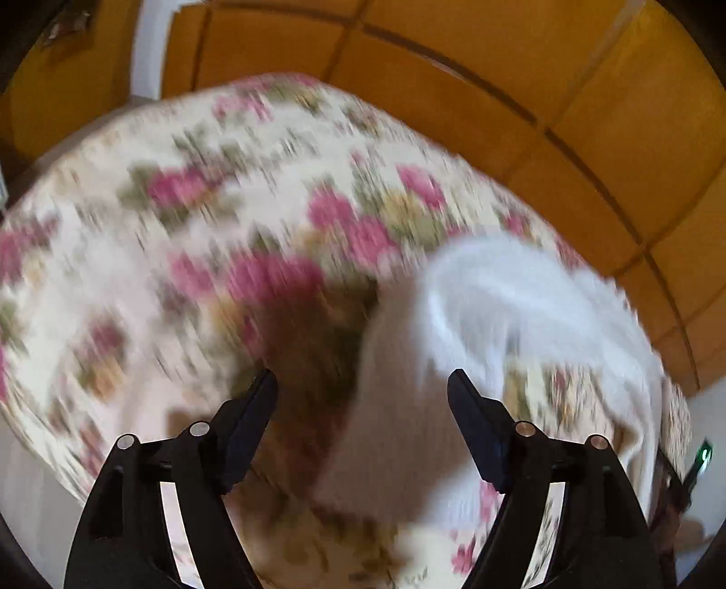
- distance from camera to the point at x=367, y=277 (centimeters): 17
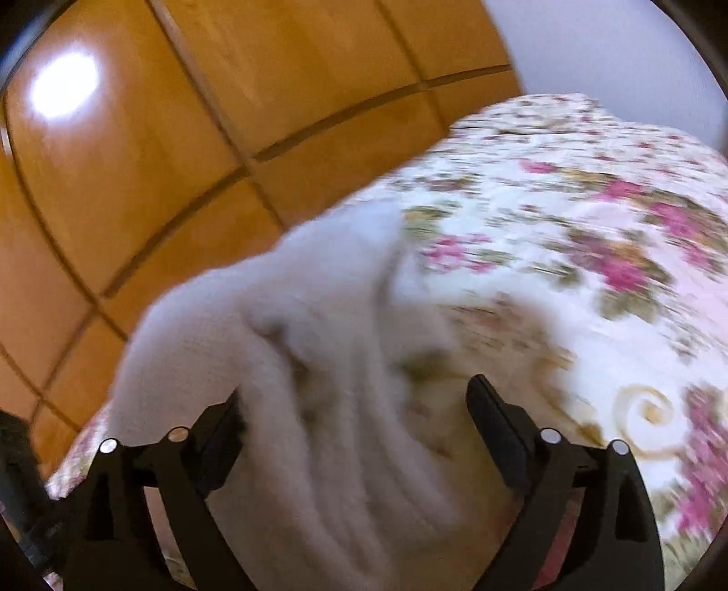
- distance from camera to the point at x=171, y=161 (centimeters): 31
